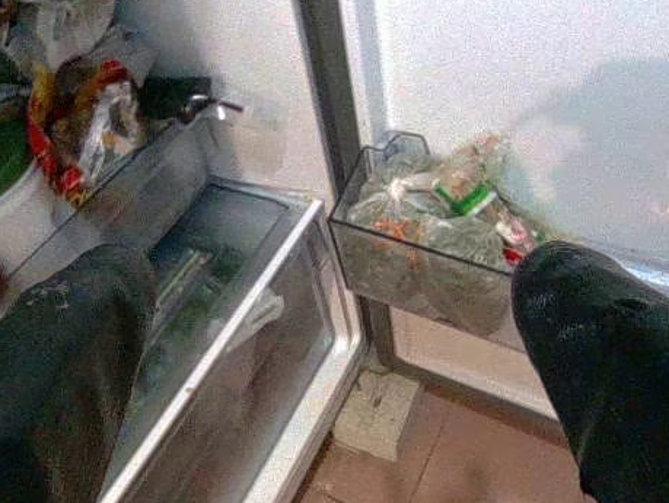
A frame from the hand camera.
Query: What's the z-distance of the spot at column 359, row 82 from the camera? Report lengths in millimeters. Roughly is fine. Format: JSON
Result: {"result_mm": 472}
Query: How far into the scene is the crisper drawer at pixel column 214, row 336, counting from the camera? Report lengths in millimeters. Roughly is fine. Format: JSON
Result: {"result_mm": 553}
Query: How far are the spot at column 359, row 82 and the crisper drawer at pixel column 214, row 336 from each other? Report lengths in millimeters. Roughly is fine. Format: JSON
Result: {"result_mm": 263}
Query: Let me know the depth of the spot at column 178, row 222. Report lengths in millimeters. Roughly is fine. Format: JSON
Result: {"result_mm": 653}
